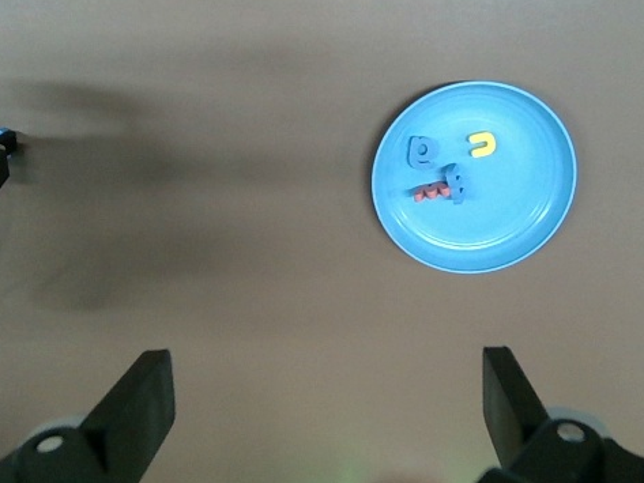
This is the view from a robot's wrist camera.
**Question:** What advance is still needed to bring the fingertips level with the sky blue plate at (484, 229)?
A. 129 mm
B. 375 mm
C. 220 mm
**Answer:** B

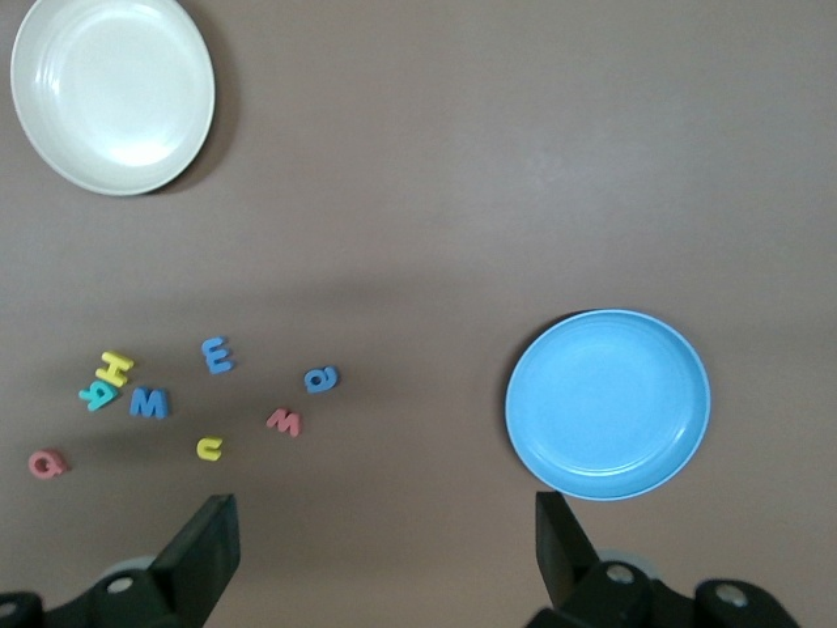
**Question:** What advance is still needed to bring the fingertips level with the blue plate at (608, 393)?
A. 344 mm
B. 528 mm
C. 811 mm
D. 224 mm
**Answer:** A

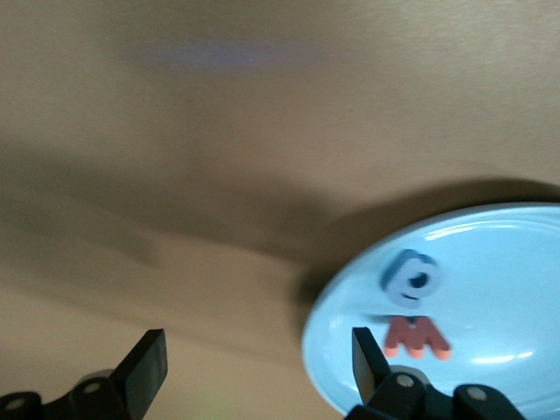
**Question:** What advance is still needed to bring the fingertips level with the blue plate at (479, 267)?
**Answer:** 14 mm

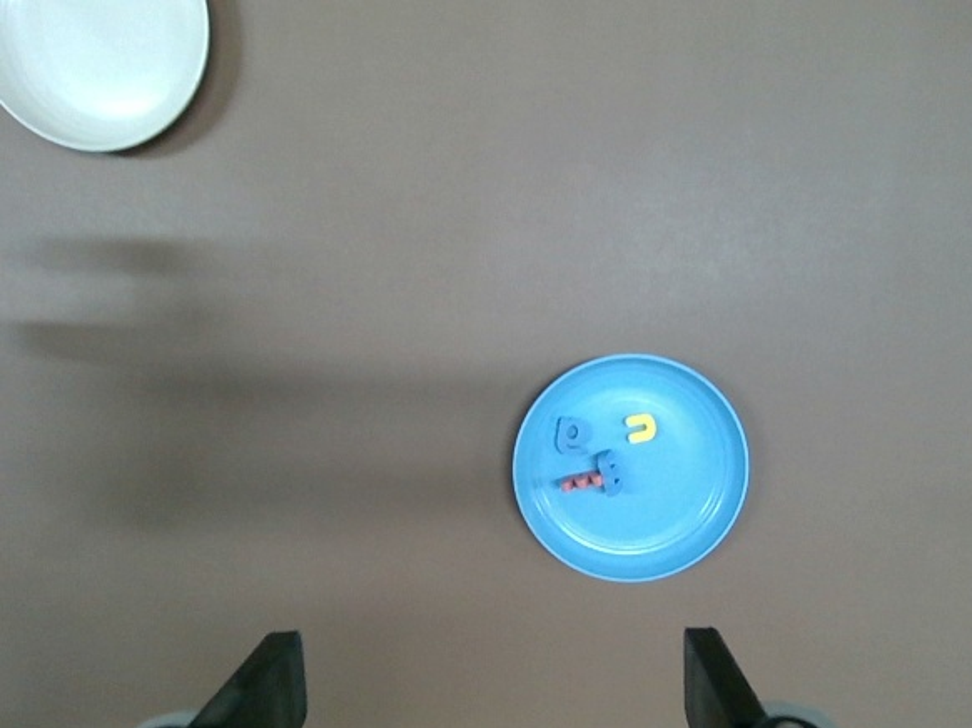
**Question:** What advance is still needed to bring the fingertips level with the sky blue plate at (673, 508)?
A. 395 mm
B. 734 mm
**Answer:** A

